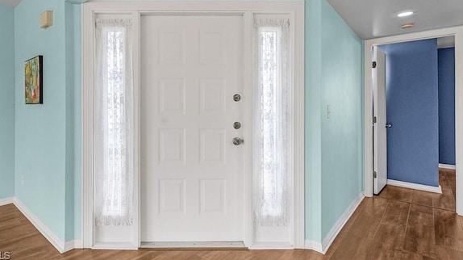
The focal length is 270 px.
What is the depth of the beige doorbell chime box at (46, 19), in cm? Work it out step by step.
Endpoints: (46, 10), (46, 28)
Physical span: about 16.7 cm
Span in the image = 28 - 10 = 18 px
Depth = focal length * physical span / span in the image = 270 * 16.7 / 18 = 250.5 cm
